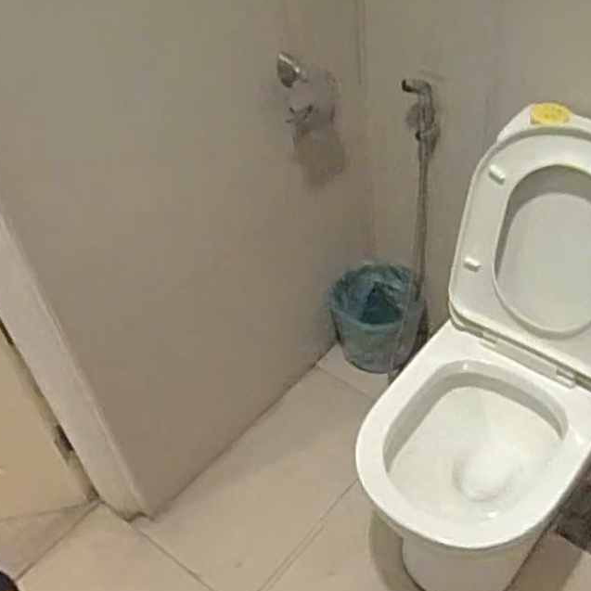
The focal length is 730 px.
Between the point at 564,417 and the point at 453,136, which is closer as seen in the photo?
the point at 564,417

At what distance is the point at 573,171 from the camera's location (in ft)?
3.864

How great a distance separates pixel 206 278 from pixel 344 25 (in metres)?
0.629

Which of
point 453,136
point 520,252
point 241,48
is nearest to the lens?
point 520,252

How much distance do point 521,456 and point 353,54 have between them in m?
0.888

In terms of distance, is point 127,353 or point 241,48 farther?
point 127,353

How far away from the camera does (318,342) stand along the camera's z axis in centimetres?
199.1

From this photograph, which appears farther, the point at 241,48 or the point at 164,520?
the point at 164,520

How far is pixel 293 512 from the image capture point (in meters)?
1.738

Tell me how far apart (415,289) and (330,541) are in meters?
0.658

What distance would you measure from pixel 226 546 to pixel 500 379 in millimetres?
740

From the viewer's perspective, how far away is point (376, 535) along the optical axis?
1661 mm

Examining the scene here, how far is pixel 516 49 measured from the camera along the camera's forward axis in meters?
1.482

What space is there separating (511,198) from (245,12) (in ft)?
2.044

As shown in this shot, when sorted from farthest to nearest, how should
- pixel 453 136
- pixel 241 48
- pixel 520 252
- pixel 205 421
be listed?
pixel 205 421 > pixel 453 136 > pixel 241 48 > pixel 520 252

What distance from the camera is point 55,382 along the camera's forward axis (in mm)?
1543

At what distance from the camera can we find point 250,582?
1.610 metres

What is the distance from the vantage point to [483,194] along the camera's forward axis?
1318mm

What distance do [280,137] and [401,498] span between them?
33.30 inches

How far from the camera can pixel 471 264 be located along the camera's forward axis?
1.387m

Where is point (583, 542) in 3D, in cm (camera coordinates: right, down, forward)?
(64.0, 55.0, 154.9)

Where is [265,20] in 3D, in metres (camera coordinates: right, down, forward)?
(-0.055, -0.542, 1.467)

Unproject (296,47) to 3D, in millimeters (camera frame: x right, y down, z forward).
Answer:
(6, -509, 1520)
